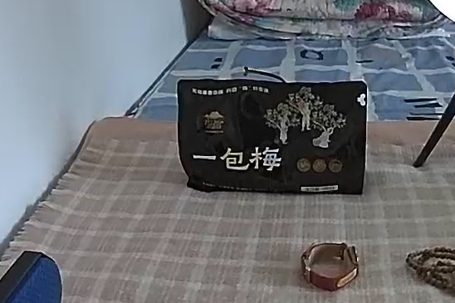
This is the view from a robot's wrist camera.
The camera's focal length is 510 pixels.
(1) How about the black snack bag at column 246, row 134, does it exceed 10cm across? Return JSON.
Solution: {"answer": true}
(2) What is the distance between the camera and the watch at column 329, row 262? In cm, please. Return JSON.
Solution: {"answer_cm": 51.7}
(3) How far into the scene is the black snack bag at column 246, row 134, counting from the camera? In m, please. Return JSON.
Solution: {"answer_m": 0.637}
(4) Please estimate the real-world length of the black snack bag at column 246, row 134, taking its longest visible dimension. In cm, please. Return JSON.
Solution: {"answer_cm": 23.4}
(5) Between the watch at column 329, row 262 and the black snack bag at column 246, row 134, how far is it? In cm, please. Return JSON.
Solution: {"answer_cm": 19.8}
